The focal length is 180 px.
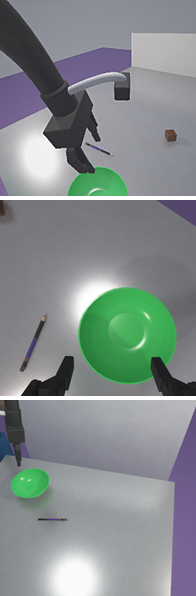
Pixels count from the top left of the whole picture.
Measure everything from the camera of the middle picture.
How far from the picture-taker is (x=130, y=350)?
0.351m

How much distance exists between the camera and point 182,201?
3.619 ft

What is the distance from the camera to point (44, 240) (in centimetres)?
37.8

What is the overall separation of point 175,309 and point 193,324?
43mm

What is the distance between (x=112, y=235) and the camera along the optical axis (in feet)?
1.160

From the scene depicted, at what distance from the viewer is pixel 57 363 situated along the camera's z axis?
381 mm

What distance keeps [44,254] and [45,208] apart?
0.308 feet

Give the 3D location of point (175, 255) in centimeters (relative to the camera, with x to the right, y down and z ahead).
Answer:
(14.4, -7.9, 33.5)

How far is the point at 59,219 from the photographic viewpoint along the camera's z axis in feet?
1.216

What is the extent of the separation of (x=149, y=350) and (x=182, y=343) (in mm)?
65

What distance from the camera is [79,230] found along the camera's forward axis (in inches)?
14.34

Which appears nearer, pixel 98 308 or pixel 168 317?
pixel 168 317

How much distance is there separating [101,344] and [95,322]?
0.149ft

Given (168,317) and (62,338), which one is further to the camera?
(62,338)

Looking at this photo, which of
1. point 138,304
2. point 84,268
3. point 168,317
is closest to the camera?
point 168,317

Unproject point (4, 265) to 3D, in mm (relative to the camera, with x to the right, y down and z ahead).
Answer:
(-198, -70, 394)

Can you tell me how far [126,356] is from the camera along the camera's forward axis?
34.9 centimetres

